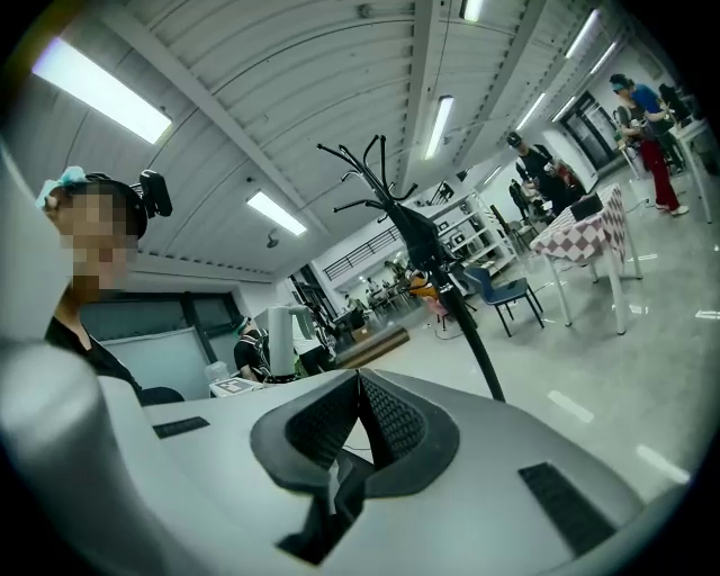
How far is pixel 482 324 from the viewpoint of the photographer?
6.153 feet

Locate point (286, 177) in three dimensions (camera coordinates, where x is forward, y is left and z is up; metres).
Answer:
(1.777, 0.895, 1.354)

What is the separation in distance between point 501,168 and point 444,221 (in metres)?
3.011

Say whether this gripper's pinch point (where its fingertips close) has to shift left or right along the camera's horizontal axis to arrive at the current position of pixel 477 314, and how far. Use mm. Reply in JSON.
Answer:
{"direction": "right", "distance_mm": 1736}

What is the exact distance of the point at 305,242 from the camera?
3.508 meters

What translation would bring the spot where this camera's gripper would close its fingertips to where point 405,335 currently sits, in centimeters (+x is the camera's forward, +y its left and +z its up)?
(295.2, -86.8, -84.8)

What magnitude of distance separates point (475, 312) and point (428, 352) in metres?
0.992

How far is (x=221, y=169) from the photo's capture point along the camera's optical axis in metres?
1.161

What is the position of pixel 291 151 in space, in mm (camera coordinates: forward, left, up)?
(1483, 732, 1480)

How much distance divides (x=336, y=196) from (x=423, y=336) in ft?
9.248

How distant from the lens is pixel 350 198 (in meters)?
2.959

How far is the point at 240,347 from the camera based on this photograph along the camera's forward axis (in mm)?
1051

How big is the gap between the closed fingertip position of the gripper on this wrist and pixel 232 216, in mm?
2501

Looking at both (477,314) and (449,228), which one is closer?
(477,314)

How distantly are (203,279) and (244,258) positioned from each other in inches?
32.85

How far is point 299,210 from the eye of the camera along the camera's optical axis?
2.319 metres

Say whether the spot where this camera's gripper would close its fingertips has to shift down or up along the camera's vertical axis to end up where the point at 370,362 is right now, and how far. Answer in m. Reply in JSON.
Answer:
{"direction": "down", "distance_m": 1.280}

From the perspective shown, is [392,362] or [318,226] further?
[318,226]

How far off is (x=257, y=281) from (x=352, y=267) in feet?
7.539

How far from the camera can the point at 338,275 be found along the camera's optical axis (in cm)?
441.4

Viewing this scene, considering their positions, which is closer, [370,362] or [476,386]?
[476,386]

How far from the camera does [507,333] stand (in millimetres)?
1308

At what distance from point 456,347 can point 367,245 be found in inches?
124.81

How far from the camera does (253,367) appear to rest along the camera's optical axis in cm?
105.5

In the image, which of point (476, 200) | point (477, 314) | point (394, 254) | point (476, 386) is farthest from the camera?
point (394, 254)

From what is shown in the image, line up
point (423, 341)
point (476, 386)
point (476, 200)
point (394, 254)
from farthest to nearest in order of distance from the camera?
1. point (394, 254)
2. point (476, 200)
3. point (423, 341)
4. point (476, 386)

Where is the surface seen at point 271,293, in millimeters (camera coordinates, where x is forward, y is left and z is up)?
(3706, 2043, -126)
